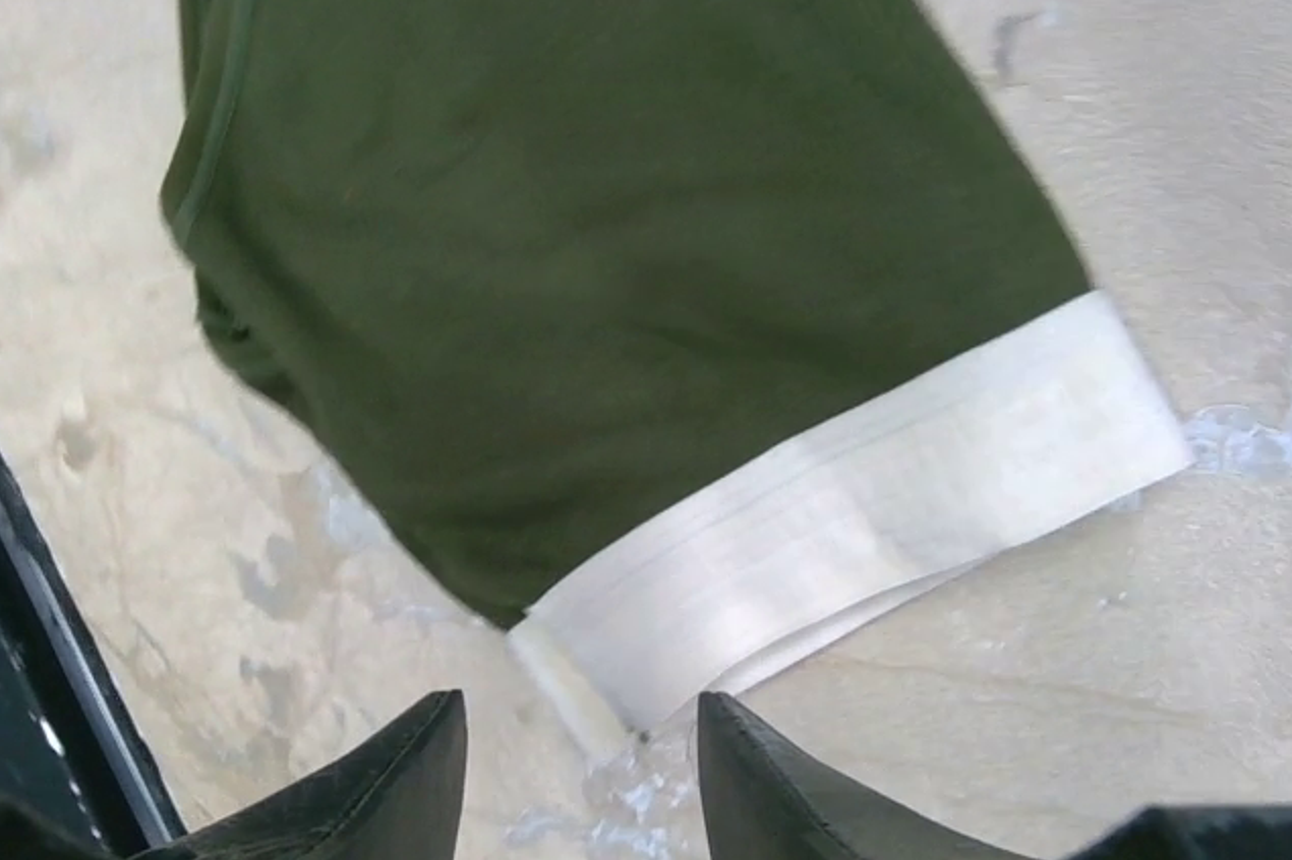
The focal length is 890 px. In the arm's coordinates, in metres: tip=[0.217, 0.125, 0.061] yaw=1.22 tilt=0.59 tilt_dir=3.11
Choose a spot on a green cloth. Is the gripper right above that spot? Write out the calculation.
Green cloth: pixel (595, 224)
Spot straight below the gripper: (620, 617)
Gap right in the picture ≈ -0.006 m
Gap up in the picture ≈ 0.082 m
Picture right, in the arm's axes = (cos(yaw), sin(yaw)) = (cos(1.22), sin(1.22)) = (0.344, 0.939)
Picture up, in the arm's axes = (-sin(yaw), cos(yaw)) = (-0.939, 0.344)
Move = gap right × picture right + gap up × picture up = -0.006 × (0.344, 0.939) + 0.082 × (-0.939, 0.344) = (-0.079, 0.023) m
New position = tip + move = (0.217, 0.125) + (-0.079, 0.023) = (0.138, 0.148) m
Length of the move = √((-0.079)² + 0.023²) = 0.082 m
Lined up (within 0.02 m)? 0.082 ≥ 0.02, so no
